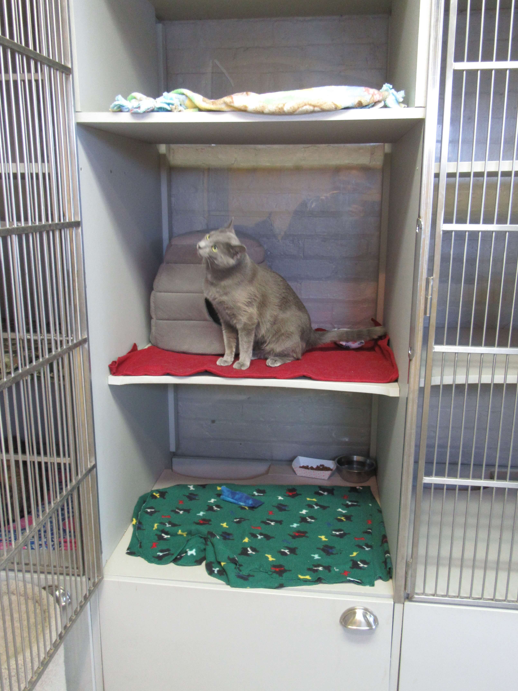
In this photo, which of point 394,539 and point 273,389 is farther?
point 273,389

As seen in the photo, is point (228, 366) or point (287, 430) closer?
point (228, 366)

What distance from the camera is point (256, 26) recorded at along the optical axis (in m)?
1.89

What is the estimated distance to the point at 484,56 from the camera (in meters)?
1.79

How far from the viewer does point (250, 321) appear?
1.67 metres

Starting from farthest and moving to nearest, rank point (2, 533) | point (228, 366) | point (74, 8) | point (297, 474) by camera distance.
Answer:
1. point (297, 474)
2. point (228, 366)
3. point (74, 8)
4. point (2, 533)

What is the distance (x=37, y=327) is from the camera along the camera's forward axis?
122 centimetres

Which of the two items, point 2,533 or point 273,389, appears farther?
point 273,389

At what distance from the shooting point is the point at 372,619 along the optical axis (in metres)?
1.40

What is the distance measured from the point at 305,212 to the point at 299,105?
0.69 meters

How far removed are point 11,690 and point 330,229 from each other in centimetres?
150

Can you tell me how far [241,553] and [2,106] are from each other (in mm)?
1206

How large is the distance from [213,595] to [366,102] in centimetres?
119

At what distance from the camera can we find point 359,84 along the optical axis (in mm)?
1864

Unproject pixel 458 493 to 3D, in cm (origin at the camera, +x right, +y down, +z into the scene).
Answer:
(60, 45, 180)

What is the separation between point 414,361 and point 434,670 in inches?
29.4

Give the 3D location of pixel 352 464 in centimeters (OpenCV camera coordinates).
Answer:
(32, 41, 204)

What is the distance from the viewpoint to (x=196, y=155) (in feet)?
6.45

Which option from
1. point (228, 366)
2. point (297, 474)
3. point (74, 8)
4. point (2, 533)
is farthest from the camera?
point (297, 474)

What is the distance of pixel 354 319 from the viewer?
2008 millimetres

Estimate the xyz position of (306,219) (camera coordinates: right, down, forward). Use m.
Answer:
(0.15, -0.41, 1.96)

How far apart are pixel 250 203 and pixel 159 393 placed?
70 cm

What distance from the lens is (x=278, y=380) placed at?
1.54 m
